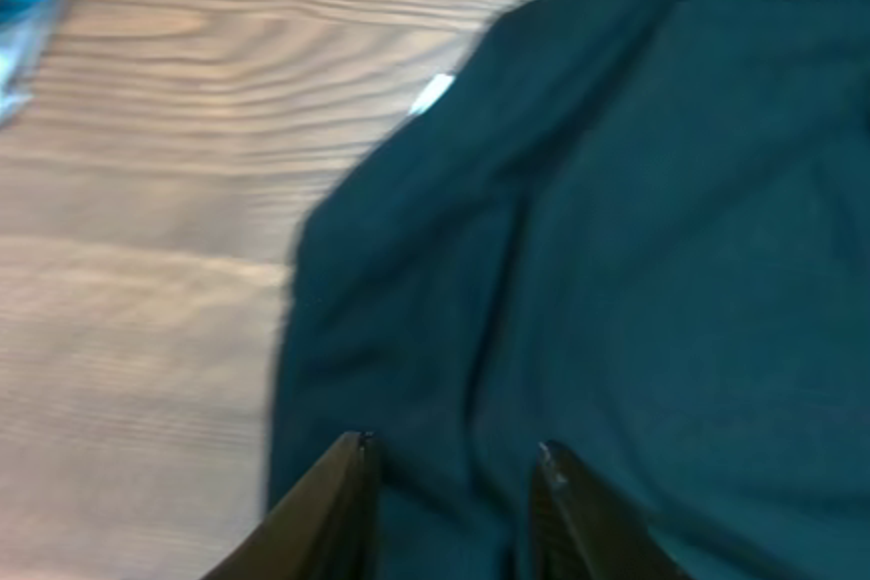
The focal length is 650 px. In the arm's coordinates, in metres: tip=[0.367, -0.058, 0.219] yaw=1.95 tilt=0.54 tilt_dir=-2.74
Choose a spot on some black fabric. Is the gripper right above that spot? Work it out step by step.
Black fabric: at (707, 257)
Where the gripper would land: (463, 342)
Offset right in the picture ≈ 0.118 m
Offset up in the picture ≈ 0.042 m
Picture right, in the arm's axes = (cos(yaw), sin(yaw)) = (cos(1.95), sin(1.95)) = (-0.370, 0.929)
Picture up, in the arm's axes = (-sin(yaw), cos(yaw)) = (-0.929, -0.370)
Move = offset right * picture right + offset up * picture up = 0.118 * (-0.370, 0.929) + 0.042 * (-0.929, -0.370) = (-0.083, 0.094) m
Goal = tip + move = (0.367, -0.058) + (-0.083, 0.094) = (0.284, 0.036) m
Length of the move = sqrt((-0.083)^2 + 0.094^2) = 0.125 m
Lined up (within 0.02 m)? 0.125 >= 0.02, so no
